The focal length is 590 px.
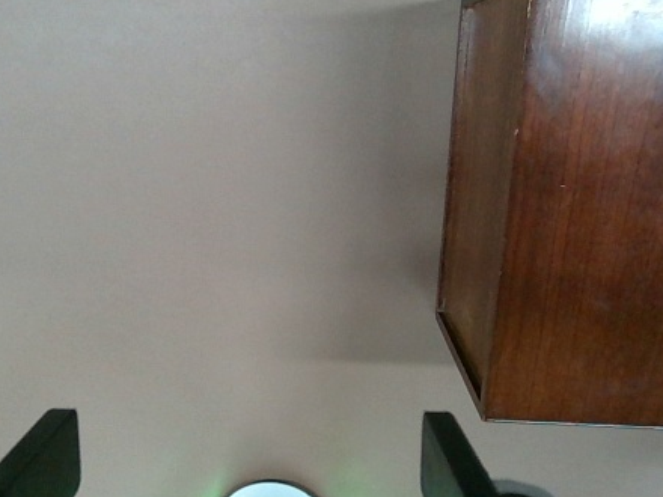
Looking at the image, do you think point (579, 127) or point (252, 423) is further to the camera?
point (252, 423)

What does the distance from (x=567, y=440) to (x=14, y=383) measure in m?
0.677

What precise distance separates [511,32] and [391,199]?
247 mm

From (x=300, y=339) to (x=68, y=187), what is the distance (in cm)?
31.7

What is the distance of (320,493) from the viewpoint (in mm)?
749

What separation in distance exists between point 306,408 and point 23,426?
36.0 centimetres

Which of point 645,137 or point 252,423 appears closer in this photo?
point 645,137

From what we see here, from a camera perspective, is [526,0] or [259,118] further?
[259,118]

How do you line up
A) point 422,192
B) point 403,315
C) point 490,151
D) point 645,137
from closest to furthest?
point 645,137 → point 490,151 → point 422,192 → point 403,315

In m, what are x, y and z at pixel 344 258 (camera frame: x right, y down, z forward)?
(0.013, 0.010, 0.660)

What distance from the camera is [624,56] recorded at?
40.2 centimetres

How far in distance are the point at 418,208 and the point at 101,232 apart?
356 millimetres

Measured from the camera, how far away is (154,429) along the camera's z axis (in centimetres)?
72.1

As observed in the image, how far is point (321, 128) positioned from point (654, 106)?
312 mm

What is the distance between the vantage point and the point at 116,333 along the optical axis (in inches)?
26.89

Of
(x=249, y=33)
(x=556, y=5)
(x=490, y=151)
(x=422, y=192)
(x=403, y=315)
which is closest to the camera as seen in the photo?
(x=556, y=5)

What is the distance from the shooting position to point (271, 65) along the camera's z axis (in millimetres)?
599

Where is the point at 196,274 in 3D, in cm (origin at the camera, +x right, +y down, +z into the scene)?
(-15.6, 3.0, 66.4)

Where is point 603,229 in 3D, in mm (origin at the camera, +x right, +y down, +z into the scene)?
(195, -14, 436)

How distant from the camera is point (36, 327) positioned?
67.9 centimetres

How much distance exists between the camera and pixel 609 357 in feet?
1.527

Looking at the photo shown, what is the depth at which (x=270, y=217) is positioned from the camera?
2.118ft

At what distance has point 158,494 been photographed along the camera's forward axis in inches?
29.47
